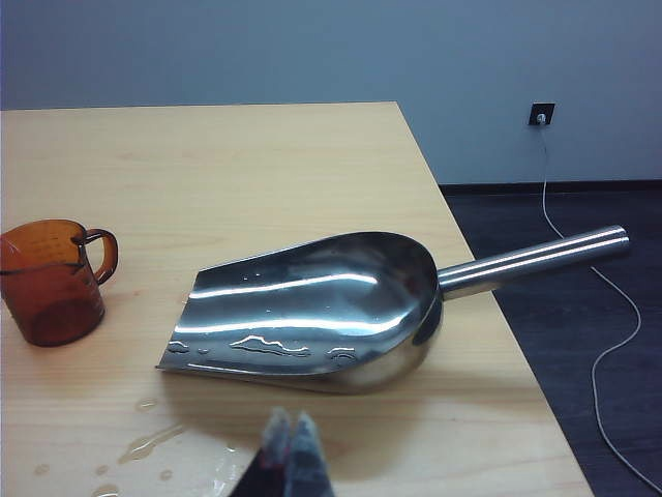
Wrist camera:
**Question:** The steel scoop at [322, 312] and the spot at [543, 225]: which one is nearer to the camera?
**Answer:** Pretty sure it's the steel scoop at [322, 312].

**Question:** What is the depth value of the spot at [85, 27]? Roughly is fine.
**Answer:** 1.56 meters from the camera.

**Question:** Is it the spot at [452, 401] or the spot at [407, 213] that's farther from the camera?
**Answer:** I'd go with the spot at [407, 213].

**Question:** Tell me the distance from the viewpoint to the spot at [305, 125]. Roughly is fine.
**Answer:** Around 0.63 meters.

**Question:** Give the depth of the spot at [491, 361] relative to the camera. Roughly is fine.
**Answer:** The depth is 0.28 meters.

